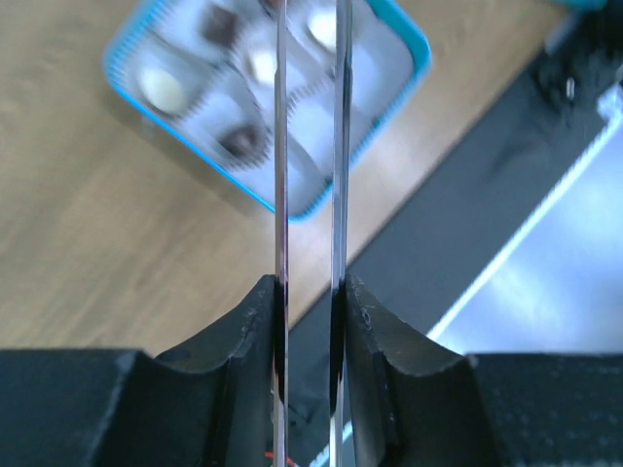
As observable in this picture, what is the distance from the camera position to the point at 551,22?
1.251ft

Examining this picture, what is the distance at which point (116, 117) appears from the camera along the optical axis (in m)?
0.317

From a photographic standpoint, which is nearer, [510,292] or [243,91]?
[243,91]

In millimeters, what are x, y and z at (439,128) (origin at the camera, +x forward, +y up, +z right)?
(376, 107, 124)

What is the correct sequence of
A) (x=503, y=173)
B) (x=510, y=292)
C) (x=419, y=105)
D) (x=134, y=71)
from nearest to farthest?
(x=134, y=71) < (x=419, y=105) < (x=503, y=173) < (x=510, y=292)

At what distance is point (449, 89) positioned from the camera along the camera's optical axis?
37.2 cm

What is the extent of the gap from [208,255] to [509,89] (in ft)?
1.117

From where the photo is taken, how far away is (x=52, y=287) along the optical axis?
0.330m

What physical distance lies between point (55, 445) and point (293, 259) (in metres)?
0.338

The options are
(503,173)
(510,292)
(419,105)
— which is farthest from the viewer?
(510,292)

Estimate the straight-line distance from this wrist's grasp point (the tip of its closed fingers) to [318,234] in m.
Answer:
0.220

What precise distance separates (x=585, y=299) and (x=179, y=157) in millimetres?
473

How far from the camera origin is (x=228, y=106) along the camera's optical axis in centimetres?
32.0

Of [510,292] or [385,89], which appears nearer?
[385,89]

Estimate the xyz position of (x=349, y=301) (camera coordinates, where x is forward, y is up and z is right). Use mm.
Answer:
(114, -19, 11)

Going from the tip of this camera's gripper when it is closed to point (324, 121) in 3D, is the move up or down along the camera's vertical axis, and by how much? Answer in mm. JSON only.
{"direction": "up", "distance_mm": 119}

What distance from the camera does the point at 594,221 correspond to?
1.399 feet

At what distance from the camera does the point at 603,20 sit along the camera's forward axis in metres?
0.373

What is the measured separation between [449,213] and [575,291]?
0.635 ft

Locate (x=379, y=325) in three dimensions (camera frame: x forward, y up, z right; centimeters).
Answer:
(9.3, -2.2, 1.6)

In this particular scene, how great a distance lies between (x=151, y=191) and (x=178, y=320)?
122 millimetres

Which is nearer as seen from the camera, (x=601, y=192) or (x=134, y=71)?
(x=134, y=71)

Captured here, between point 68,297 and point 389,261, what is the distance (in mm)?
300

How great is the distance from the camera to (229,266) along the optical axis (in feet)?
1.167

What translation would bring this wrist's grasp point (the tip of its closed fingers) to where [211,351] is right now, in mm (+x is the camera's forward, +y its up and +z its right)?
(-73, -5, -19)

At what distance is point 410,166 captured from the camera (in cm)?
37.7

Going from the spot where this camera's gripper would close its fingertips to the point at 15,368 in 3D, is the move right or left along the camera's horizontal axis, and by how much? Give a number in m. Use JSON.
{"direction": "left", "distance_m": 0.025}
